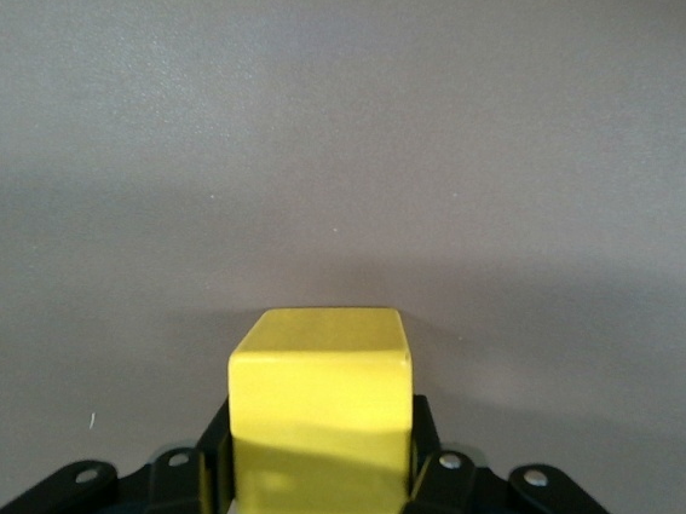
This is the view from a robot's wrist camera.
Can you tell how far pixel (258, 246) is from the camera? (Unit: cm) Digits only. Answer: 17.4
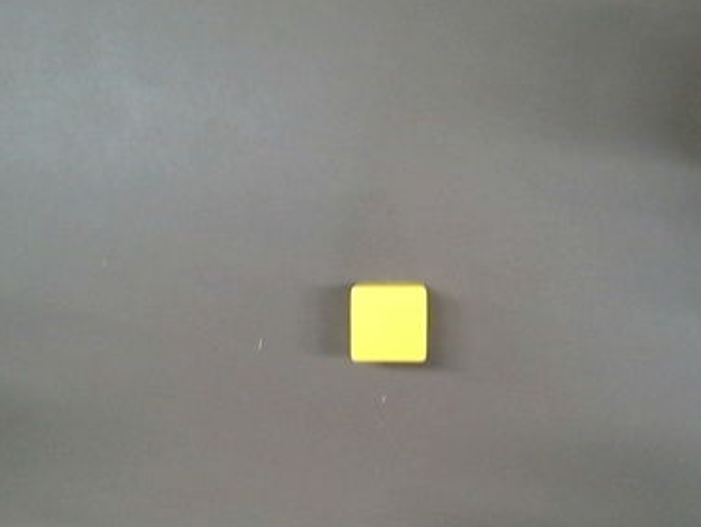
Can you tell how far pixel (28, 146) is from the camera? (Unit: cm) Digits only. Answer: 53.5
